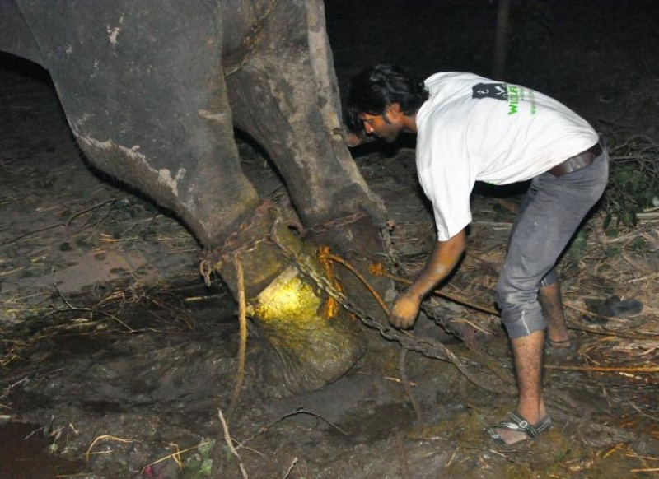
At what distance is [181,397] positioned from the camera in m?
4.28

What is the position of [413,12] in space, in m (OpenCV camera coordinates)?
(1.27, -3.43, 11.54)

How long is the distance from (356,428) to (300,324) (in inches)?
24.4

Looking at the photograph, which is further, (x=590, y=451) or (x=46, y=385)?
(x=46, y=385)

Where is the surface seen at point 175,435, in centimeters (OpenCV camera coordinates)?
(-80, 101, 394)

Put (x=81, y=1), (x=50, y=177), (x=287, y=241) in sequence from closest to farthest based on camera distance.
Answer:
1. (x=81, y=1)
2. (x=287, y=241)
3. (x=50, y=177)

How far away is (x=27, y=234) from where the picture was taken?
20.6 ft

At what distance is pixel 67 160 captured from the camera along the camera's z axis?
775 centimetres

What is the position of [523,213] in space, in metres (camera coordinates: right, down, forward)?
(0.94, -0.13, 3.71)

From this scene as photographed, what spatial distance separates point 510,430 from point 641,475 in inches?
24.1

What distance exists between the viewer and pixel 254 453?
3.81 meters

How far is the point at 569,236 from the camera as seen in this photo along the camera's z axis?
363cm

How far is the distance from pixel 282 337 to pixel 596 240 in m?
2.60

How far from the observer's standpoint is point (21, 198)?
274 inches

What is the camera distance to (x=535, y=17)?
9.72 metres

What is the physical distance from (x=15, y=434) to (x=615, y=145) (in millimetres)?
5157

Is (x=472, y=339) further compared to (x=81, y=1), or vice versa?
(x=472, y=339)

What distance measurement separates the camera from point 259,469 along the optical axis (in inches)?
147

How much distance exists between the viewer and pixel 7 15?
380 cm

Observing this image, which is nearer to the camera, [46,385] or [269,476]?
[269,476]

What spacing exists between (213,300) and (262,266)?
1.45m

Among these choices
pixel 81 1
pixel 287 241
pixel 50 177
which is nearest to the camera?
pixel 81 1

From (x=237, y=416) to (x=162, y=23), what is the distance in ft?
6.70
